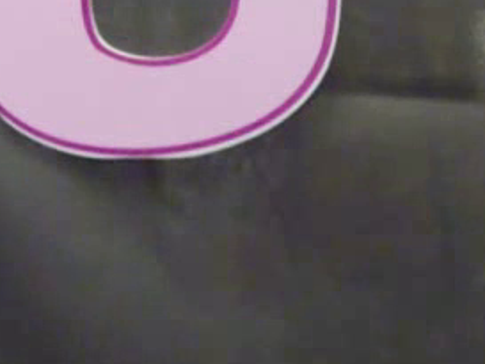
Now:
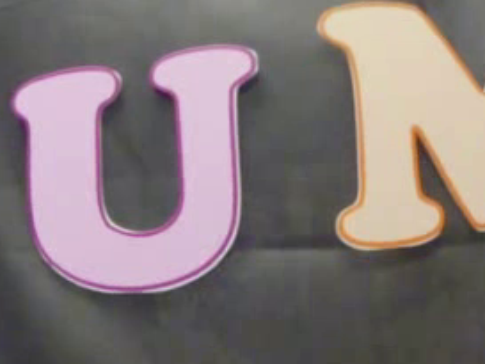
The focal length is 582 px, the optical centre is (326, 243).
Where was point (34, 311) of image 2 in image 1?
out of view
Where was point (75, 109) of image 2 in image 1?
out of view
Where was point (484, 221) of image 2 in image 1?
out of view
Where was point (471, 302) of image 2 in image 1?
out of view
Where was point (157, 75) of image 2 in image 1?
out of view
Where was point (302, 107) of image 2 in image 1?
out of view
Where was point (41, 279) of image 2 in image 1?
out of view
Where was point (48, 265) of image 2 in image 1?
out of view
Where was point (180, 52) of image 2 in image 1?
out of view
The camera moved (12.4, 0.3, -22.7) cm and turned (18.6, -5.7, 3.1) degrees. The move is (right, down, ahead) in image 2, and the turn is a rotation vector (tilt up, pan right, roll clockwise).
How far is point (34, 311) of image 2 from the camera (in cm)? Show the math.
Same point in image 1: out of view, so can't triangulate
Estimated depth ≈ 62.2 cm
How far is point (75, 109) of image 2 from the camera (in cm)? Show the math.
Same point in image 1: out of view, so can't triangulate
Estimated depth ≈ 61.6 cm
